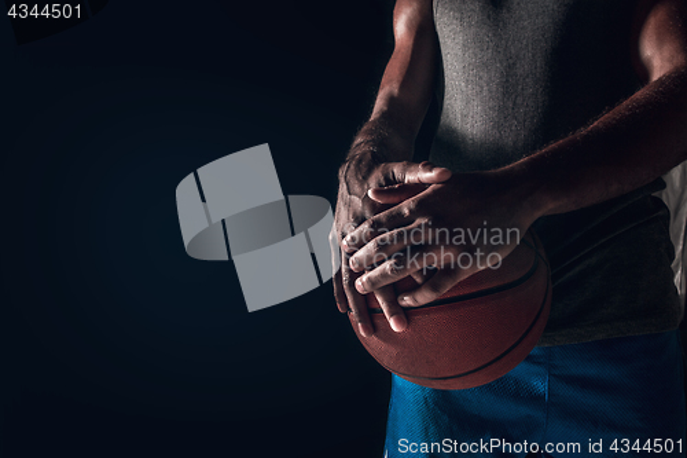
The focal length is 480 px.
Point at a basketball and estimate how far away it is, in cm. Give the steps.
Position in the image: (469, 323)
Opposite edges: (384, 366), (550, 284)
Size in the image = sqrt((550 - 384)^2 + (366 - 284)^2) = 185 px
Physical size: about 21.7 cm
Distance from the camera = focal length * physical size / size in the image = 480 * 21.7 / 185 = 56.3 cm
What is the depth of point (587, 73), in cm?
65.4
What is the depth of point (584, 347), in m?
0.700
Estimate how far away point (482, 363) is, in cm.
57.9
